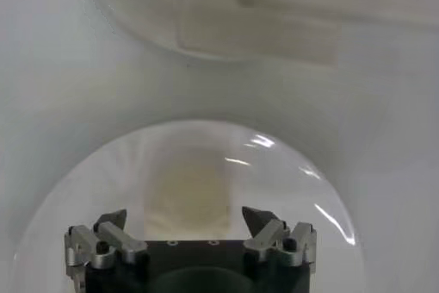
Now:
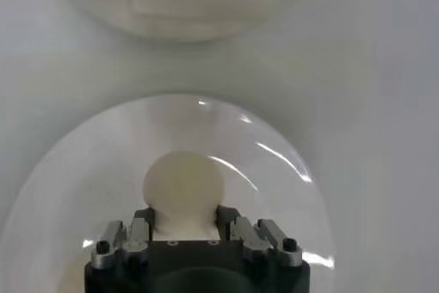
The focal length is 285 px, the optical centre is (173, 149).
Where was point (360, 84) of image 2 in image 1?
[405, 118]
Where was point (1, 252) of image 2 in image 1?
[11, 272]
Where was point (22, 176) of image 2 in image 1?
[38, 191]
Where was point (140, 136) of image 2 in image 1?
[165, 160]
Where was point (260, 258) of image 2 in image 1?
on the gripper
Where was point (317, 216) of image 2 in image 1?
[345, 259]
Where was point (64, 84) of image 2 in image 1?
[87, 96]
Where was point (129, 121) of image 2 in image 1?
[154, 144]
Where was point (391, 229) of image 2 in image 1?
[423, 277]
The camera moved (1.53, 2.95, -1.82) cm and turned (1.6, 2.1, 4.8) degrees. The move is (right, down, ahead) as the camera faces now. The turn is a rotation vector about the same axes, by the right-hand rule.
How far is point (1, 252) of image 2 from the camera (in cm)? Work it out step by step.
In image 1: (11, 272)
Lens distortion: small
With the camera's turn undone = (11, 272) rotated by (-1.6, -2.1, -4.8) degrees = (6, 298)
Shift in y = 298 - 252 = 46 px
Pixels from centre = 298 - 149 = 149 px
Depth = (focal length * move down - pixels from centre * move ahead) / shift = (285 * 2.95 - 149 * (-1.82)) / 46 = (840.75 - (-271.18)) / 46 = 1111.93 / 46 = 24.2 cm
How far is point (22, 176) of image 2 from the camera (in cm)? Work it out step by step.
In image 1: (38, 191)
Lens distortion: small
With the camera's turn undone = (38, 191) rotated by (-1.6, -2.1, -4.8) degrees = (29, 212)
Shift in y = 212 - 176 = 36 px
Pixels from centre = 212 - 149 = 63 px
Depth = (focal length * move down - pixels from centre * move ahead) / shift = (285 * 2.95 - 63 * (-1.82)) / 36 = (840.75 - (-114.66)) / 36 = 955.41 / 36 = 26.5 cm
